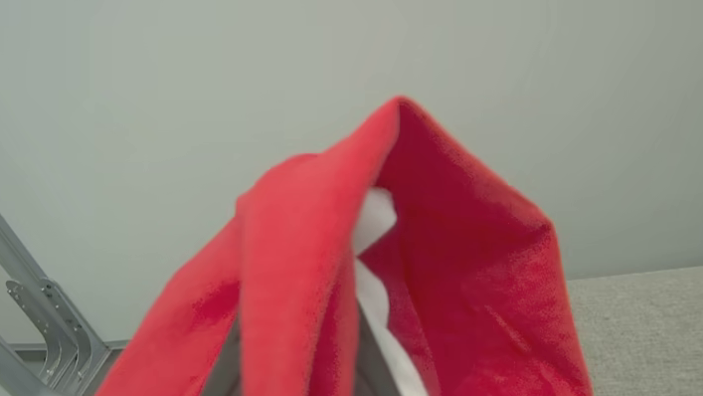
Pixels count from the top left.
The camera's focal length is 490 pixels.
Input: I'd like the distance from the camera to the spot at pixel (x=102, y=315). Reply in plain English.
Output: Around 76.7cm.
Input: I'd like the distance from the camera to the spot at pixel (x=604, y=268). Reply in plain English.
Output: Around 61.4cm.
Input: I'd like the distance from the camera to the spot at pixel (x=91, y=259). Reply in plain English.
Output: Around 70.6cm.
